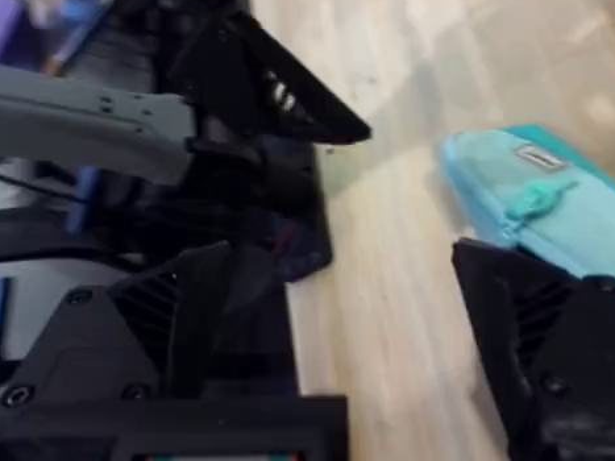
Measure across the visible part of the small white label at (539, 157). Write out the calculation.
Physical span ≈ 3.1 cm
Edges: (519, 147), (561, 168)
Span in pixels = √((561 - 519)² + (168 - 147)²) = 47 px
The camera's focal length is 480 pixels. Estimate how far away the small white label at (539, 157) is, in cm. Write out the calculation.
Depth = focal length · physical span / span in pixels = 480 · 3.1 / 47 = 31.7 cm
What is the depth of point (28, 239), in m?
1.497
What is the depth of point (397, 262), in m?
0.423
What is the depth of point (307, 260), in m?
0.486
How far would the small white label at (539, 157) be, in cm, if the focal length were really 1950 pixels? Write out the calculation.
Depth = focal length · physical span / span in pixels = 1950 · 3.1 / 47 = 128.6 cm
